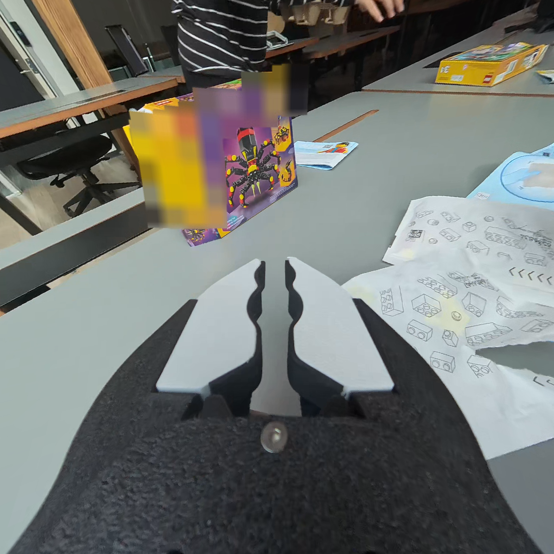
**depth from camera for pixel (409, 264)
A rough figure will do. Tell me briefly.**
Looks like 19 cm.

**Kindly provide the distance between pixel (98, 542) and pixel (409, 264). A rough figure will do. Tell me briefly.**
Somewhere around 22 cm.

**Camera-to-pixel (66, 139) range? A rough figure will do. Answer in a sentence.**
I'd say 116 cm.

**Which object, pixel (384, 39) or pixel (98, 542), has more distance to the camera? Tell me briefly.**
pixel (384, 39)

**Give an estimate of the distance between pixel (384, 39) and pixel (187, 471). A rough figure will do. Tell me briefly.**
Around 348 cm.

**For this image, determine the depth of pixel (320, 344). A rough figure will do. Answer in a sentence.**
I'd say 8 cm.

